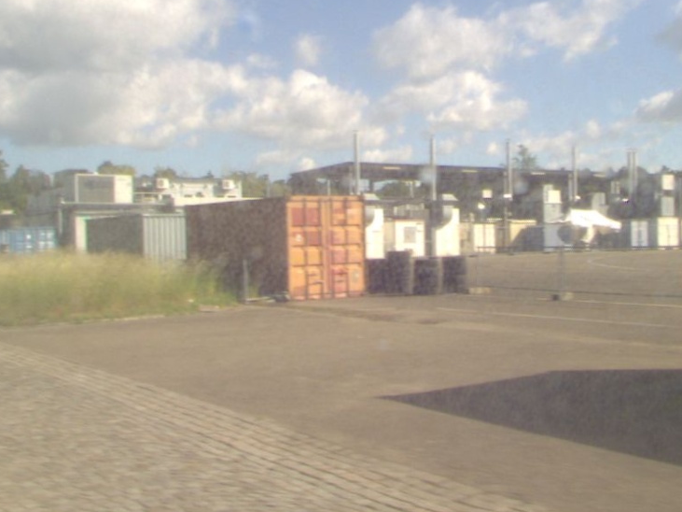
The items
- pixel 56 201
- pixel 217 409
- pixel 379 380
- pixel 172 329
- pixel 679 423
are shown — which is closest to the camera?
pixel 679 423

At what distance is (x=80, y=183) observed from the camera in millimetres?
53377

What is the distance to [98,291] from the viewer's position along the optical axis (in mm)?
20108

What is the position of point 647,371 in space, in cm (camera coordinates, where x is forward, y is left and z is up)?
(1009, -340, -122)

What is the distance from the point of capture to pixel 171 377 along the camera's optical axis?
10.6m

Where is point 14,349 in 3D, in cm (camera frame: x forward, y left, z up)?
(1408, 499, -138)

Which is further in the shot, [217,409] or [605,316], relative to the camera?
[605,316]

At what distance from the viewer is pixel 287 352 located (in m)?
12.3

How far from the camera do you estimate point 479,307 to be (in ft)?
62.1

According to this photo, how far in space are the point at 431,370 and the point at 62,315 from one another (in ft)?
36.1

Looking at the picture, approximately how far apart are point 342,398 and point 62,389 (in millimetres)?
3143

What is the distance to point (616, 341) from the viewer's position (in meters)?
13.1

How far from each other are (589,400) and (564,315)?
27.5ft

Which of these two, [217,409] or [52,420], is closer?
[52,420]

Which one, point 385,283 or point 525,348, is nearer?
point 525,348

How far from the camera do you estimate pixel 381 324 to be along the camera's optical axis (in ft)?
52.0

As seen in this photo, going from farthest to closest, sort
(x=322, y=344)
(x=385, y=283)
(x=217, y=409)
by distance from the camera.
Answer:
(x=385, y=283), (x=322, y=344), (x=217, y=409)

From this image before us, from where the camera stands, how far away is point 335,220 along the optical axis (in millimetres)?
23710

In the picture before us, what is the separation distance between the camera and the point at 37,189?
6048 centimetres

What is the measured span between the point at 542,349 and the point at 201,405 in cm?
520

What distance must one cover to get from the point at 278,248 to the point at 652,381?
49.0 feet

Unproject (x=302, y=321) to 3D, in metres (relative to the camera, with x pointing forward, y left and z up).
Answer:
(16.48, 0.68, -1.14)

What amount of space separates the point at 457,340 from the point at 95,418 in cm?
646
